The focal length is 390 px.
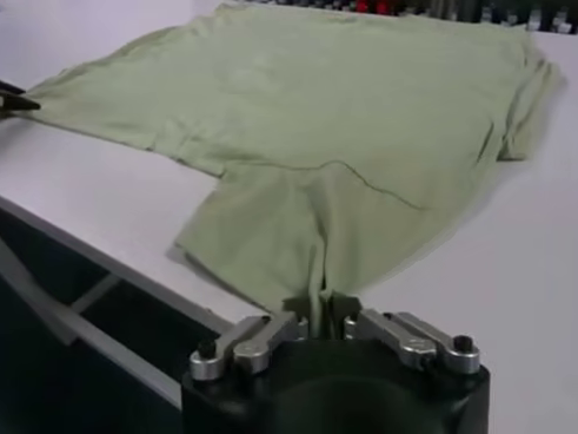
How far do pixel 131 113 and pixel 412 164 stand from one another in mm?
325

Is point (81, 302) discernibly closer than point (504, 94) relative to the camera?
No

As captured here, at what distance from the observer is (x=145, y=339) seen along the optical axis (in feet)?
3.522

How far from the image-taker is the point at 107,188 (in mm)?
367

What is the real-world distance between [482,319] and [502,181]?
141 millimetres

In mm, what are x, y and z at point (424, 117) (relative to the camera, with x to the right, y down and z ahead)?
(138, -101, 389)

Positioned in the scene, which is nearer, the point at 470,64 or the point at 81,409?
the point at 470,64

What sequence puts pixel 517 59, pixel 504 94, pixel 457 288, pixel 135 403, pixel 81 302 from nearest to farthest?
1. pixel 457 288
2. pixel 504 94
3. pixel 517 59
4. pixel 135 403
5. pixel 81 302

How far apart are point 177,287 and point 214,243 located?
0.130 feet

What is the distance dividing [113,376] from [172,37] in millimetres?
843

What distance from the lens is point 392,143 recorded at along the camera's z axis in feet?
1.186

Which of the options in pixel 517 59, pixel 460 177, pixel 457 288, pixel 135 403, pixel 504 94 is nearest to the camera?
pixel 457 288

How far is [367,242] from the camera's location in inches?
10.88

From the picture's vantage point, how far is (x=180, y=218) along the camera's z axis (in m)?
0.326

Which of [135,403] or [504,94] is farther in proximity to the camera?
[135,403]

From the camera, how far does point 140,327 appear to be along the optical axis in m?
1.101

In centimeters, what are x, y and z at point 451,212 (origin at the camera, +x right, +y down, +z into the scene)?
(12.6, -0.3, 29.6)

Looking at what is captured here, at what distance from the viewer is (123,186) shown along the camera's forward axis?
36.7cm

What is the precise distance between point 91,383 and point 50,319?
207 millimetres

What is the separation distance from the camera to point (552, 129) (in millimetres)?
361

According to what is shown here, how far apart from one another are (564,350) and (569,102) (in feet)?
0.998

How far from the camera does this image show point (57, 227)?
0.337 metres

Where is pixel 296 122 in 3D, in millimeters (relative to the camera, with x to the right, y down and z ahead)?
(8, -99, 409)
